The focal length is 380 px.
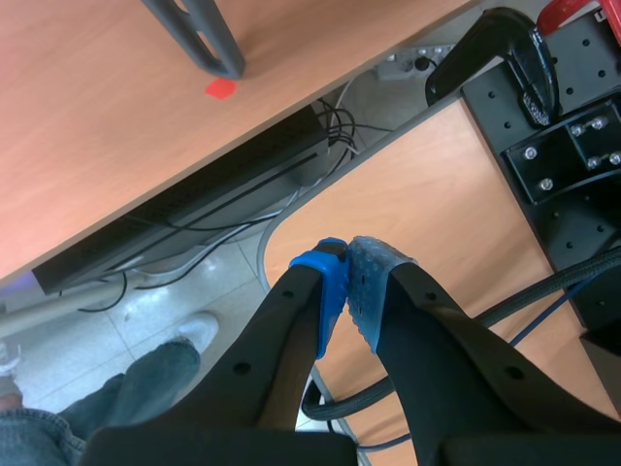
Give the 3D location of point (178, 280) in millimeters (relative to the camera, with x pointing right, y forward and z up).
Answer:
(-376, 1058, -109)

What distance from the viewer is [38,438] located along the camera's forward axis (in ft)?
1.75

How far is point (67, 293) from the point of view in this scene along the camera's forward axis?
2.576 feet

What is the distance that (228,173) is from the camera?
0.52 meters

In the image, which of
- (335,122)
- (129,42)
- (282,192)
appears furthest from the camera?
(335,122)

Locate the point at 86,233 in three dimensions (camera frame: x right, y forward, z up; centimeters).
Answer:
(-22.9, 38.2, 0.8)

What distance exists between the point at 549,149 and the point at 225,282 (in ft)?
2.90

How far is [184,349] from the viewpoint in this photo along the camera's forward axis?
94.9 centimetres

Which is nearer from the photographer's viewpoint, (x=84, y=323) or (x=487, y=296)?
(x=487, y=296)

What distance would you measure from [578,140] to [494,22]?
0.397 feet

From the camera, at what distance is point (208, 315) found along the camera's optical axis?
1.05m

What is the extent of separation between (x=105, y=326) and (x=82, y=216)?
836 millimetres

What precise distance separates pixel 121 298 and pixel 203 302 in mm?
230

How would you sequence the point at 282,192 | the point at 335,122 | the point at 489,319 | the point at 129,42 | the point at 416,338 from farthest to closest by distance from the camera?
1. the point at 335,122
2. the point at 282,192
3. the point at 129,42
4. the point at 489,319
5. the point at 416,338

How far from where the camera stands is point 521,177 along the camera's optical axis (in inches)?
12.86

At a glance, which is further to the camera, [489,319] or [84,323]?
[84,323]

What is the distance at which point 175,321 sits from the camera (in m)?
1.07

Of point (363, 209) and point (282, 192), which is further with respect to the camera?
point (282, 192)

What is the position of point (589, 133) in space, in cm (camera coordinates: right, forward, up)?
(21.9, 29.9, 8.5)

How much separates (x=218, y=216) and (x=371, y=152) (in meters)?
0.37

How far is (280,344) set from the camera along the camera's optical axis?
0.08 m

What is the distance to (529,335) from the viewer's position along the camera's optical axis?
0.35 metres

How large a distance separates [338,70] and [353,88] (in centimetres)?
72.9
